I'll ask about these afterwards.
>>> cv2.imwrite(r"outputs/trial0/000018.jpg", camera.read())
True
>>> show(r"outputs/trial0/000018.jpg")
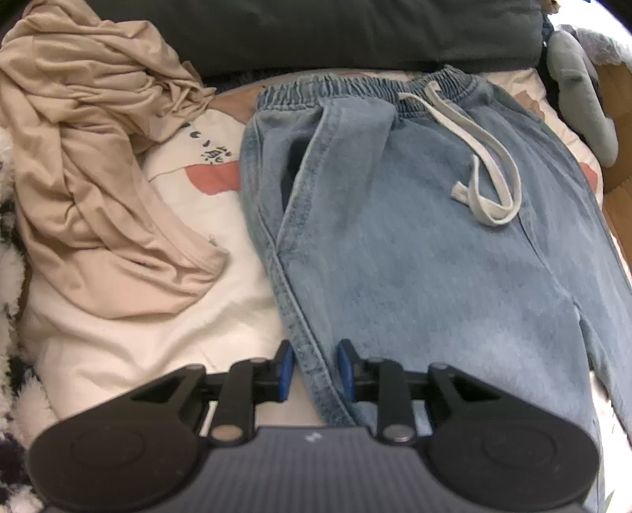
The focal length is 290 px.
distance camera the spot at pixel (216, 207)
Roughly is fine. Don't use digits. seventeen centimetres
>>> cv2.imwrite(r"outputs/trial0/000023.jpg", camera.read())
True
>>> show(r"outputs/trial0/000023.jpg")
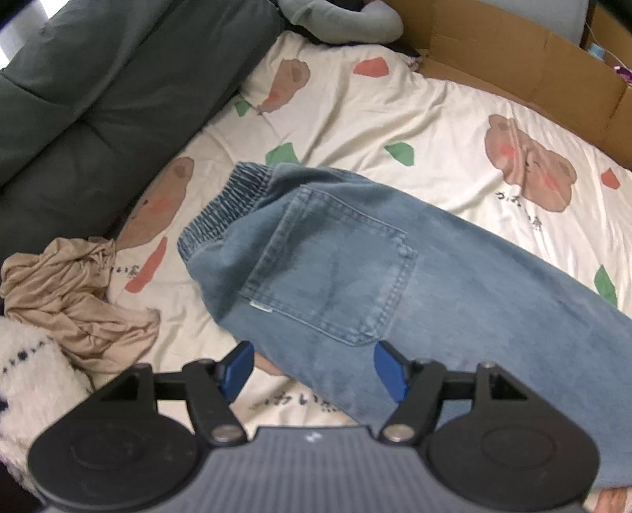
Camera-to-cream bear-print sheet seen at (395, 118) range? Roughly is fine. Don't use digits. thirty-four centimetres
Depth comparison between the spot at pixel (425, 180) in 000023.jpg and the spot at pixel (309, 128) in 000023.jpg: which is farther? the spot at pixel (309, 128) in 000023.jpg
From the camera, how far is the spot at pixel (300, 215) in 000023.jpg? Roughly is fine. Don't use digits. twenty-eight centimetres
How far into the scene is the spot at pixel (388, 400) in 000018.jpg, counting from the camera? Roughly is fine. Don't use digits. seven centimetres
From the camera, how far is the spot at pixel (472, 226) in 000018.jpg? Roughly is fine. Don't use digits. nineteen centimetres
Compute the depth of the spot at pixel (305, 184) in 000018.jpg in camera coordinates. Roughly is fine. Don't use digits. fourteen centimetres
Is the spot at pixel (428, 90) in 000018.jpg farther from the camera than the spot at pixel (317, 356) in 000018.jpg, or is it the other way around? the spot at pixel (428, 90) in 000018.jpg
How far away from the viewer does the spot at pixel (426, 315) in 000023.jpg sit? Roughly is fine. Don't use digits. twenty-four centimetres
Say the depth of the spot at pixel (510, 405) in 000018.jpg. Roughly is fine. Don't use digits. six centimetres
